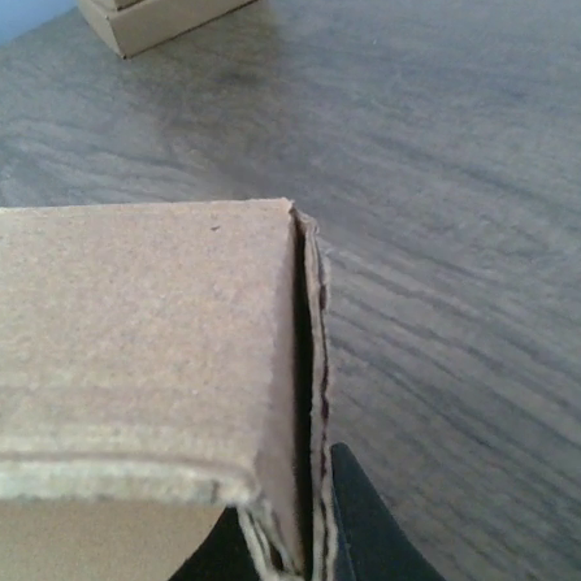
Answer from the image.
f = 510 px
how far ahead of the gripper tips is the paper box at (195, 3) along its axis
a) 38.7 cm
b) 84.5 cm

a

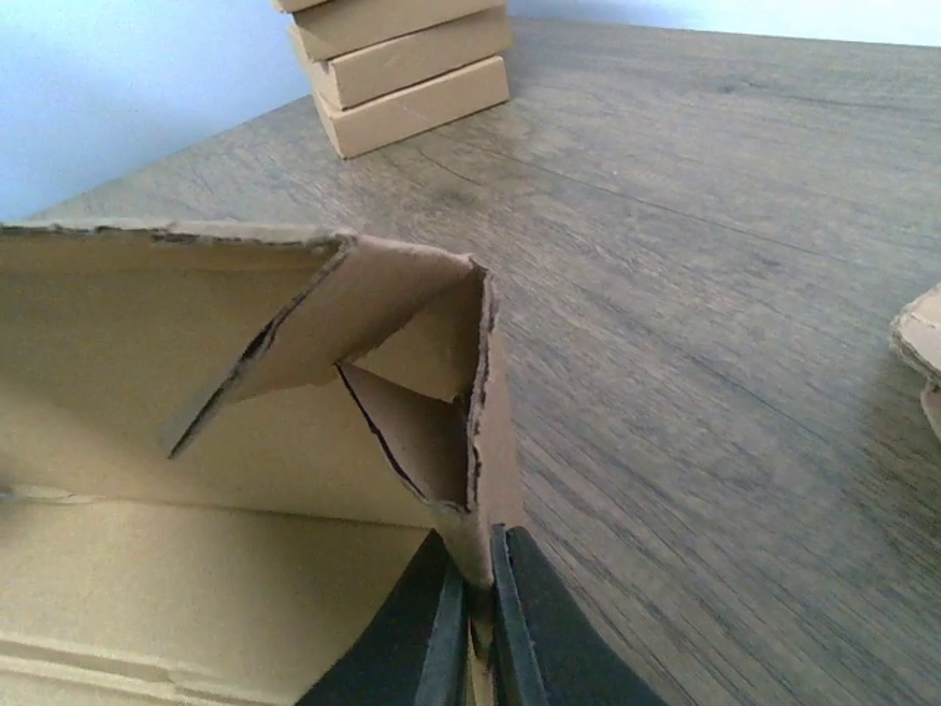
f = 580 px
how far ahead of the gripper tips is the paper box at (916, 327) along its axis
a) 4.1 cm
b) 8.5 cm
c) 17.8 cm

b

